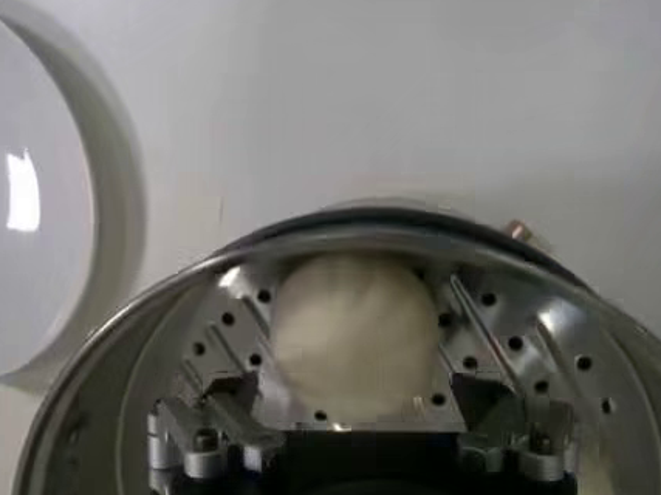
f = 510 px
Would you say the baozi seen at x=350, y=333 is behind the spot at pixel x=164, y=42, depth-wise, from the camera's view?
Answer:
no
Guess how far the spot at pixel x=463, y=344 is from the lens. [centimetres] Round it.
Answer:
24cm
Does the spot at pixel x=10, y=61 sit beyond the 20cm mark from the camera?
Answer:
yes
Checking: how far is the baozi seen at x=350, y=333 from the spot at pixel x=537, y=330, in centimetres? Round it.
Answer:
9cm
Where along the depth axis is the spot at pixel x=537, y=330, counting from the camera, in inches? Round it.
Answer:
9in
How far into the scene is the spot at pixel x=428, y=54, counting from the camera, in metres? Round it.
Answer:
0.36m
